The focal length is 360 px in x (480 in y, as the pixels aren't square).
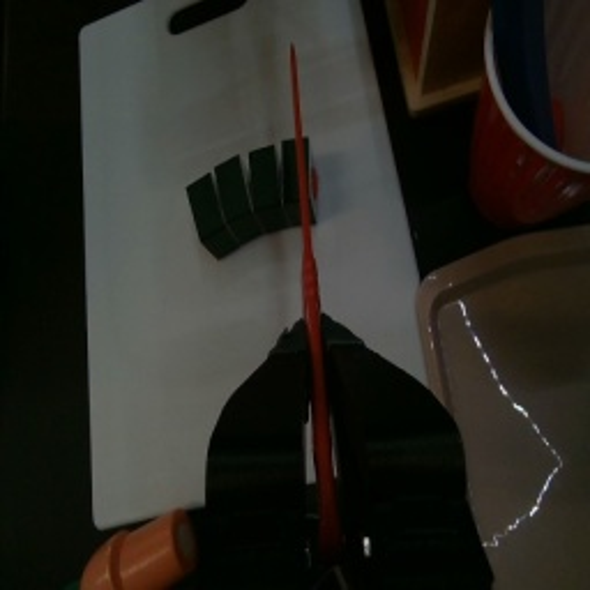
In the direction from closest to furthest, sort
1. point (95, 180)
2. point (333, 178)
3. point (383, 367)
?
point (383, 367) → point (333, 178) → point (95, 180)

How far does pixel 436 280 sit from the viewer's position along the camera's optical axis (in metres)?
0.258

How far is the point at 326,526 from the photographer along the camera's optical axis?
0.087 m

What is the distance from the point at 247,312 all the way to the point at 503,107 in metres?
0.196

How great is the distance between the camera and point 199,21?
0.352m

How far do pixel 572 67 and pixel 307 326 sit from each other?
23.2 cm

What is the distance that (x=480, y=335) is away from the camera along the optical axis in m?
0.250

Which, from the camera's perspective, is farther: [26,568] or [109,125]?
[109,125]

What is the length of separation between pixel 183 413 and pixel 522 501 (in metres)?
0.241

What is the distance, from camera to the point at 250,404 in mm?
84

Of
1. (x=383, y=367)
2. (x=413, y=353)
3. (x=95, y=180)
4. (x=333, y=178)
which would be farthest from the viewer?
(x=95, y=180)

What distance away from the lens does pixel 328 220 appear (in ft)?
0.943

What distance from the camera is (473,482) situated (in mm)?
235

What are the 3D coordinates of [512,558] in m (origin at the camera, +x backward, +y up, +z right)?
(-0.223, -0.123, 0.135)

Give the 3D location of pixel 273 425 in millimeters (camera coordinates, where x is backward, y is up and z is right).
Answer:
(-77, -21, -5)

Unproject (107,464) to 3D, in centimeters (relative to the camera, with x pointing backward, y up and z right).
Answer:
(-28.7, -10.1, -15.3)

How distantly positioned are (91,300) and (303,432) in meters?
0.305

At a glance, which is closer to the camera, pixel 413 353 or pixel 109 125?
pixel 413 353

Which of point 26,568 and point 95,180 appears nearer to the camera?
point 26,568

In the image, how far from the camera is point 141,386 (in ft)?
0.962

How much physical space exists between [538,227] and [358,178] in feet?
0.433

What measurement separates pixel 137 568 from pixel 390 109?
314 millimetres

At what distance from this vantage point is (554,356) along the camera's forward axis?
239 mm
